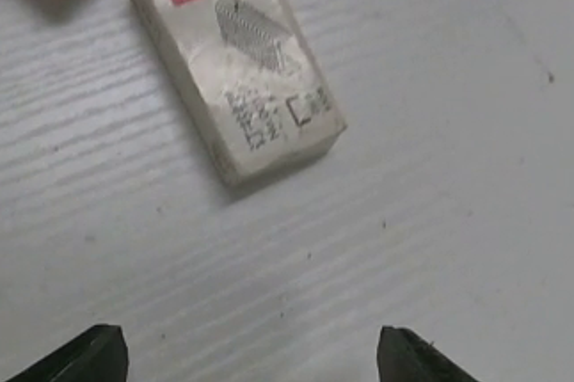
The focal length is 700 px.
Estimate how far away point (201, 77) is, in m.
0.16
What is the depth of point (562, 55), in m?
0.20
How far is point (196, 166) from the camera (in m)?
0.17
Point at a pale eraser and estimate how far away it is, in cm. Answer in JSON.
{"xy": [219, 18], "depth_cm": 16.0}
